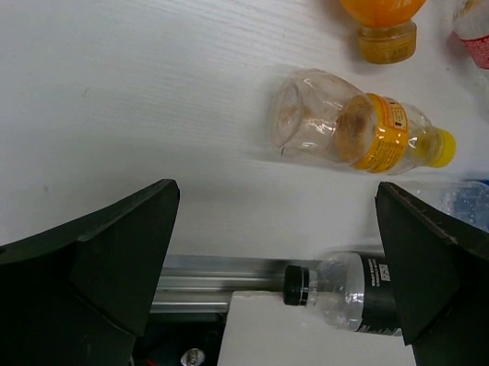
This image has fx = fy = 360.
Question: If a sheet were pulled sideways across the picture so it covered the metal rail seen at 212,279 before the yellow-cap bottle seen at 360,124, which side would it come from, right or left?
Answer: left

Question: If a scanner swept across the photo starting from its left edge, which would it reach first, the yellow-cap bottle seen at 360,124 or the metal rail seen at 212,279?
Answer: the metal rail

